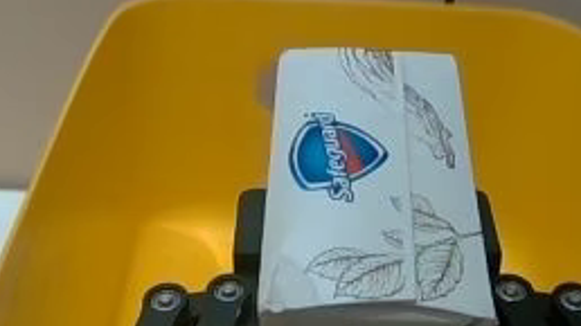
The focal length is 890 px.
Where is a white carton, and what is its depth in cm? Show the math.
Pixel: (379, 311)
Edges: (264, 229), (478, 224)
Span in pixels = √((478 − 264)² + (229 − 224)²) = 214 px
Physical span ≈ 3.5 cm
Depth = focal length × physical span / span in pixels = 890 × 3.5 / 214 = 14.6 cm
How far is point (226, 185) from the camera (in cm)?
41.3
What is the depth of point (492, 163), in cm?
41.1
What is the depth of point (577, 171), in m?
0.37
